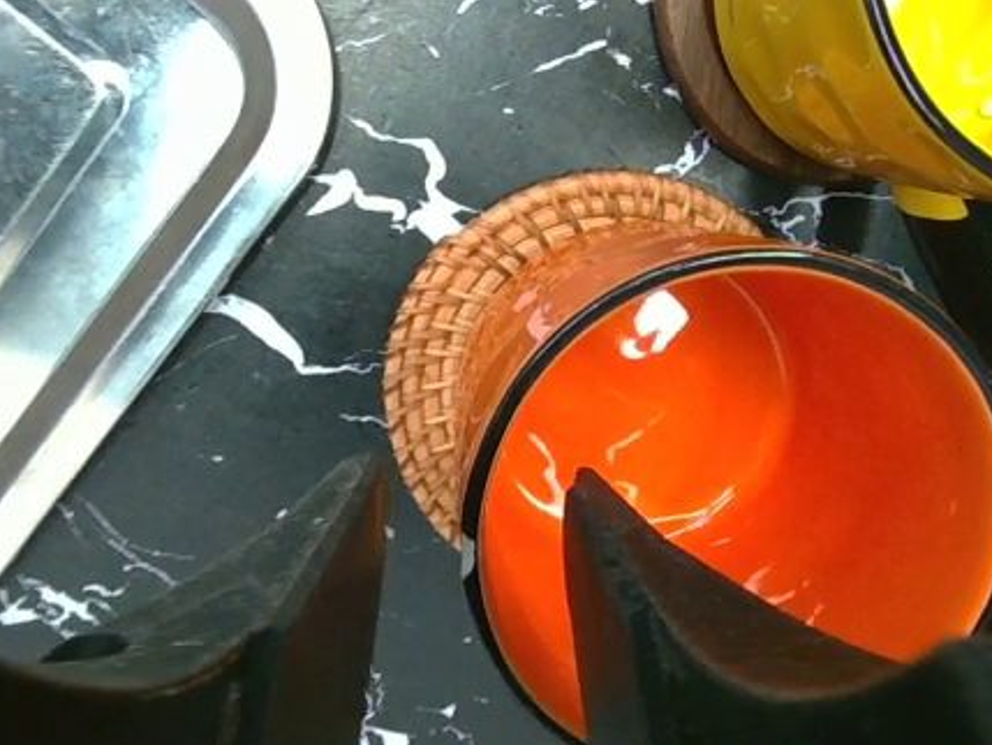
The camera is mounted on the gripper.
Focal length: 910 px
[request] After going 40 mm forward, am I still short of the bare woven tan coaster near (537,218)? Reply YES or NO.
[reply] YES.
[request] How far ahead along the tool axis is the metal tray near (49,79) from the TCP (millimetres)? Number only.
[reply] 94
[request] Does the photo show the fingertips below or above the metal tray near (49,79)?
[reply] Below.
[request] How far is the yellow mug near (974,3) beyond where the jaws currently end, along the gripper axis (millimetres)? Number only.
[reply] 103
